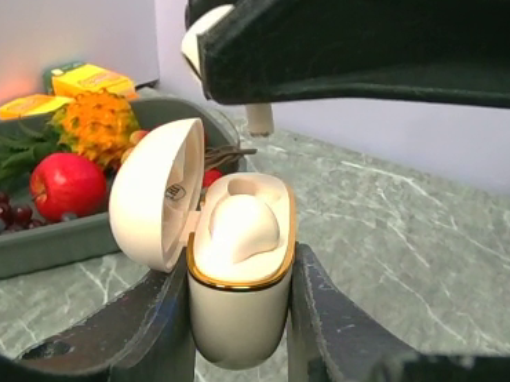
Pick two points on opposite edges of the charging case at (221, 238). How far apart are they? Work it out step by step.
Actual size: about 4.8 cm
Edge pixels: (144, 138), (284, 321)
Apparent size = sqrt((284 - 144)^2 + (321 - 138)^2) = 230 px
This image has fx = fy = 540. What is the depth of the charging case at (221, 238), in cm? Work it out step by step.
Distance = focal length * actual size / apparent size = 540 * 4.8 / 230 = 11.3 cm
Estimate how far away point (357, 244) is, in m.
0.608
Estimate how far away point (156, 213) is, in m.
0.101
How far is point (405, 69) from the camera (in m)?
0.114
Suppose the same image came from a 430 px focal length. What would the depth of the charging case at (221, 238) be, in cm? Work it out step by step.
Distance = focal length * actual size / apparent size = 430 * 4.8 / 230 = 9.0 cm
